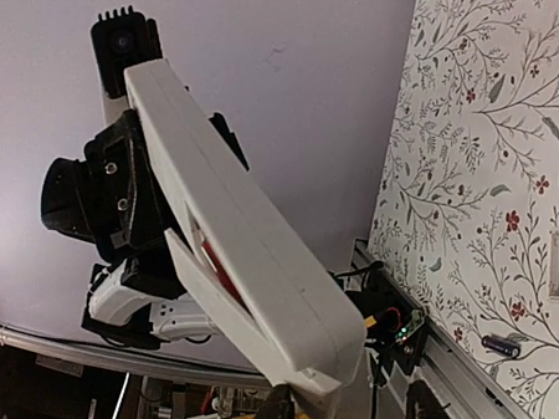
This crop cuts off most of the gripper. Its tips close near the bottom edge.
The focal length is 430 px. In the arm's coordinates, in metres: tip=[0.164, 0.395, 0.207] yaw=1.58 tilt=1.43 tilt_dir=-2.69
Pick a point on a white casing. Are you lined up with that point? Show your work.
White casing: at (298, 327)
Where the gripper would land if it went straight down: (349, 399)
Error right in the picture ≈ 0.017 m (measured parallel to the ground, though from here the point appears left of the landing spot)
Error up in the picture ≈ 0.012 m
Picture right, in the arm's axes = (cos(yaw), sin(yaw)) = (cos(1.58), sin(1.58)) = (-0.009, 1.000)
Picture up, in the arm's axes = (-sin(yaw), cos(yaw)) = (-1.000, -0.009)
Move = error right × picture right + error up × picture up = 0.017 × (-0.009, 1.000) + 0.012 × (-1.000, -0.009) = (-0.012, 0.017) m
Target = tip + move = (0.164, 0.395) + (-0.012, 0.017) = (0.152, 0.412) m
Length of the move = √((-0.012)² + 0.017²) = 0.021 m
Lined up (within 0.02 m)? 0.021 ≥ 0.02, so no
